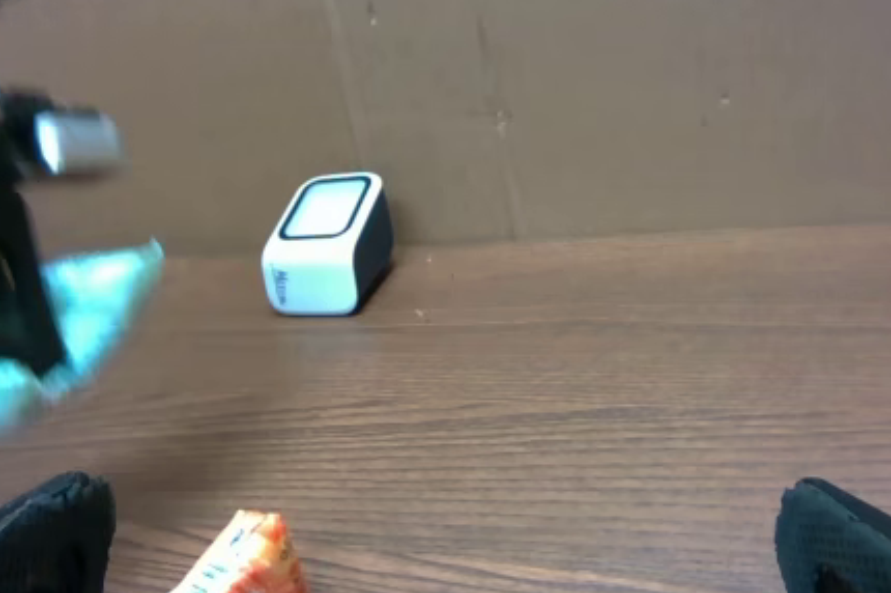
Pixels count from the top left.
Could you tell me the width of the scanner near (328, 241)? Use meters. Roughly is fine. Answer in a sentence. I'd say 0.11 metres.
